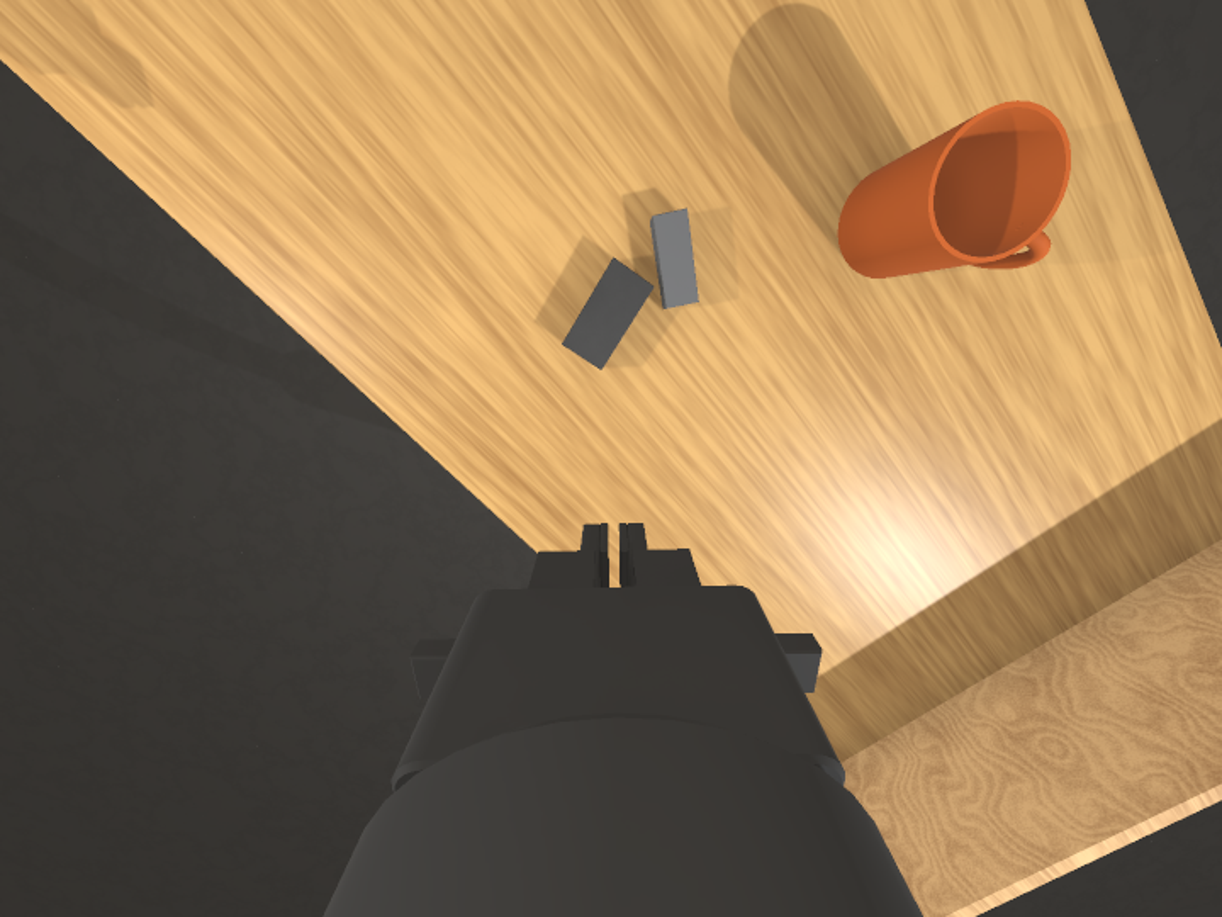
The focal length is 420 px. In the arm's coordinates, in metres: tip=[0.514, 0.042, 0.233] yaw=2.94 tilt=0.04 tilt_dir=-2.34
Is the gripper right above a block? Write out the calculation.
Block: pixel (608, 313)
Going straight down, the gripper lands at: (605, 407)
Gap right in the picture ≈ 0.004 m
Gap up in the picture ≈ 0.080 m
Picture right, in the arm's axes = (cos(yaw), sin(yaw)) = (cos(2.94), sin(2.94)) = (-0.980, 0.200)
Picture up, in the arm's axes = (-sin(yaw), cos(yaw)) = (-0.200, -0.980)
Move = gap right * picture right + gap up * picture up = 0.004 * (-0.980, 0.200) + 0.080 * (-0.200, -0.980) = (-0.020, -0.078) m
Goal = tip + move = (0.514, 0.042) + (-0.020, -0.078) = (0.494, -0.036) m
Distance to move = sqrt((-0.020)^2 + (-0.078)^2) = 0.081 m
Lined up (within 0.02 m)? 0.081 >= 0.02, so no
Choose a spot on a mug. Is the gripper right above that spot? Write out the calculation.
Mug: pixel (971, 197)
Going straight down, the gripper lands at: (605, 407)
Gap right in the picture ≈ 0.269 m
Gap up in the picture ≈ 0.156 m
Picture right, in the arm's axes = (cos(yaw), sin(yaw)) = (cos(2.94), sin(2.94)) = (-0.980, 0.200)
Picture up, in the arm's axes = (-sin(yaw), cos(yaw)) = (-0.200, -0.980)
Move = gap right * picture right + gap up * picture up = 0.269 * (-0.980, 0.200) + 0.156 * (-0.200, -0.980) = (-0.295, -0.099) m
Goal = tip + move = (0.514, 0.042) + (-0.295, -0.099) = (0.219, -0.057) m
Distance to move = sqrt((-0.295)^2 + (-0.099)^2) = 0.311 m
Lined up (within 0.02 m)? 0.311 >= 0.02, so no
